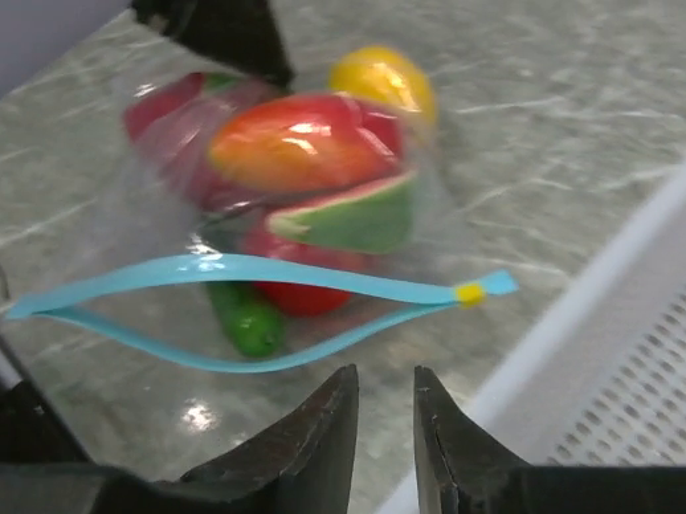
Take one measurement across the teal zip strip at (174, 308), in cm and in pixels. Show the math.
True size ≈ 19.0 cm
Edges: (24, 297), (392, 326)
Apparent size = sqrt((392 - 24)^2 + (326 - 297)^2) = 369 px
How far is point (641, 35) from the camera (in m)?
0.426
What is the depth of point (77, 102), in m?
0.445
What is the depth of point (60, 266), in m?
0.392
